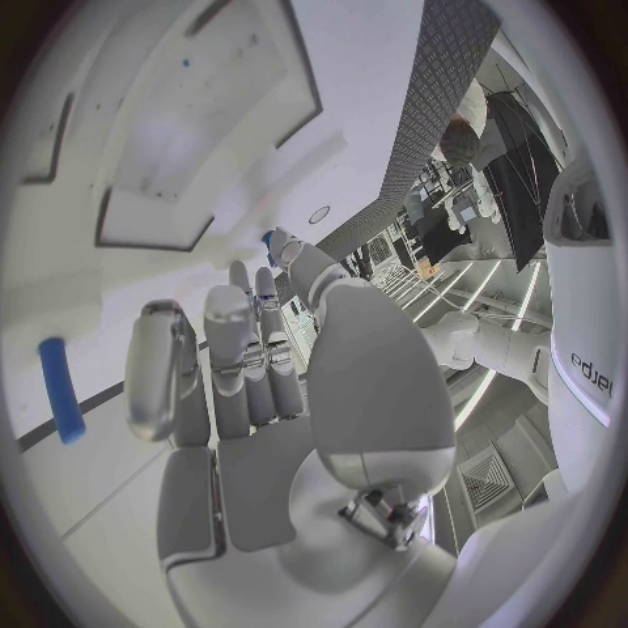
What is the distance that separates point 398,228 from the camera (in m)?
3.314

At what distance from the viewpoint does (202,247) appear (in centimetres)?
8.9

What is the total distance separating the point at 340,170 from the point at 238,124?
0.316 ft

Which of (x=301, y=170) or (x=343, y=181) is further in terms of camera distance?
(x=343, y=181)

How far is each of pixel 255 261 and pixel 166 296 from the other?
3.14 inches

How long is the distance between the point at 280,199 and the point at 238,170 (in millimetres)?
51

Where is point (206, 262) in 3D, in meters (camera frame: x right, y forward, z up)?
(-0.069, 0.105, 0.027)

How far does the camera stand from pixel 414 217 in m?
1.665

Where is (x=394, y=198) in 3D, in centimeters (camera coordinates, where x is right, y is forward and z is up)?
(15.9, 27.6, 17.0)

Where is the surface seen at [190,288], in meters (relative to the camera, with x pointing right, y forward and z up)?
(-0.092, 0.119, 0.015)

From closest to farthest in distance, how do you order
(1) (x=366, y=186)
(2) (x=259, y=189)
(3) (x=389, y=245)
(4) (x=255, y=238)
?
(2) (x=259, y=189) → (4) (x=255, y=238) → (1) (x=366, y=186) → (3) (x=389, y=245)

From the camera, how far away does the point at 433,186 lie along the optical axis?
1.696 m

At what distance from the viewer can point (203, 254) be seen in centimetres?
9.6

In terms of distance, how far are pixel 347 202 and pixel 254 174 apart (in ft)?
0.421

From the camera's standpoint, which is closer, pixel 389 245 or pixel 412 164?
pixel 412 164

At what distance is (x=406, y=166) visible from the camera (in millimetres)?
173

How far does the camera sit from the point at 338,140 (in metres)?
0.082

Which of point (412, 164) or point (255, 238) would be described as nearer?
point (255, 238)

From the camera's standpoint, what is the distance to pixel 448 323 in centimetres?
34.4

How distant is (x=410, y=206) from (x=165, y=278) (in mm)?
2129

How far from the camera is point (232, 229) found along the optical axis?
3.73 inches

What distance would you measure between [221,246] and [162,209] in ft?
0.216

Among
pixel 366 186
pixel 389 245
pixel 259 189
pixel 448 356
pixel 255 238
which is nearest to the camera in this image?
pixel 259 189
